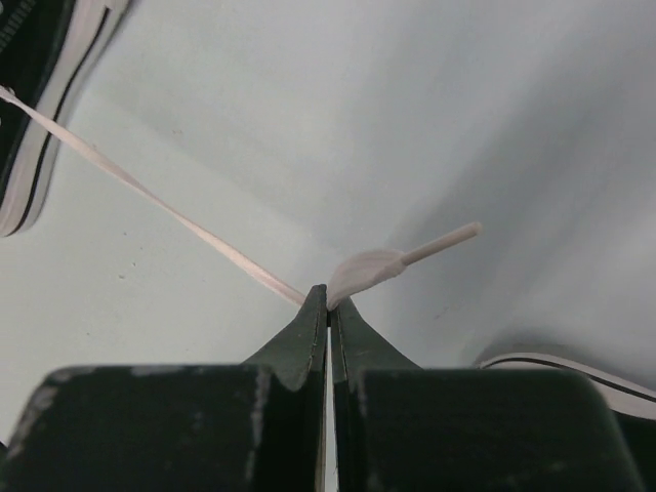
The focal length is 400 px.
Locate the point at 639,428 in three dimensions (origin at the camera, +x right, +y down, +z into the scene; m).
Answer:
(0.121, 0.071, 0.156)

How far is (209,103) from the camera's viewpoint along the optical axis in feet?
0.72

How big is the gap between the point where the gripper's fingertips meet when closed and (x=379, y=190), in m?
0.07

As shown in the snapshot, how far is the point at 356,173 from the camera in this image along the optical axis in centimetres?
20.5

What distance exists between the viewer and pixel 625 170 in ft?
0.57

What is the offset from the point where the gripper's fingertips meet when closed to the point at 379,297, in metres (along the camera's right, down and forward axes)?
(0.026, 0.009, 0.062)

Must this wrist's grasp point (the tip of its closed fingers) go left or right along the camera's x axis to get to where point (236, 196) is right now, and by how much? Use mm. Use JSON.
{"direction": "left", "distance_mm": 53}

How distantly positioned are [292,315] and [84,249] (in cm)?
14.8

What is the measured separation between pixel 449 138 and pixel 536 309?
9.2 centimetres

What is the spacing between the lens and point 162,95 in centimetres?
22.8

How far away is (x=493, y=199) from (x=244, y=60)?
0.15 meters

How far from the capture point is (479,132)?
187 millimetres

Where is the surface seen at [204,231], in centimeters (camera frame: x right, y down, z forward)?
(-7.4, -1.0, 23.2)

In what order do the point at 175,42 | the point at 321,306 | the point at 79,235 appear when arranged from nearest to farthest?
the point at 321,306 → the point at 175,42 → the point at 79,235

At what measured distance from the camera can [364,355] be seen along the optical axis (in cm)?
8.4

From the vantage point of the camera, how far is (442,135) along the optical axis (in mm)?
192

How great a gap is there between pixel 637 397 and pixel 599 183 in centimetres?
9.3

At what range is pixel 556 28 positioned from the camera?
173mm

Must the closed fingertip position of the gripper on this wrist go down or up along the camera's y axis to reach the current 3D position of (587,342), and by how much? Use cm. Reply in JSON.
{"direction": "down", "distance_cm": 2.8}

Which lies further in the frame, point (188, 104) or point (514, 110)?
point (188, 104)

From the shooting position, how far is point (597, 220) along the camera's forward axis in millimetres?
179

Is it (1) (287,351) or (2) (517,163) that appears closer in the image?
(1) (287,351)

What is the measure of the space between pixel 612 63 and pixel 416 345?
156mm

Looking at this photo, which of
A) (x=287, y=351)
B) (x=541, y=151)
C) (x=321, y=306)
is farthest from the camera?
(x=541, y=151)

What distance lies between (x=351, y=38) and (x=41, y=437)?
20.6 cm

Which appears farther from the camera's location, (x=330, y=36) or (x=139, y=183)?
(x=139, y=183)

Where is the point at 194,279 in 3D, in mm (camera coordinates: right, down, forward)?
(-83, 18, 240)
